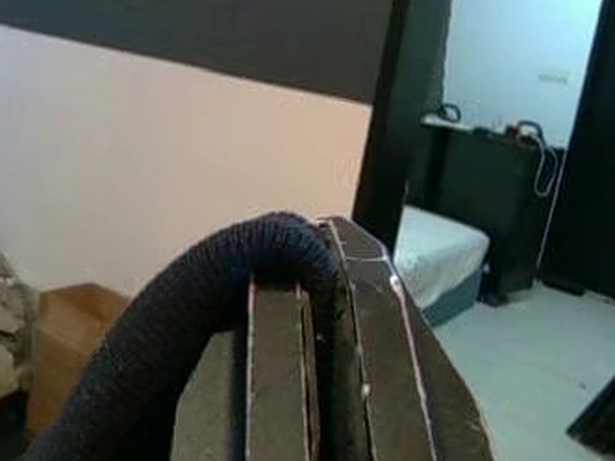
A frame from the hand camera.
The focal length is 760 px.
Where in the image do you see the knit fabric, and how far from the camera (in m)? x=152, y=361, 0.086 meters
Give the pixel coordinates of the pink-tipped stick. No pink-tipped stick in view
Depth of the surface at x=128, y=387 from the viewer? 0.086 meters
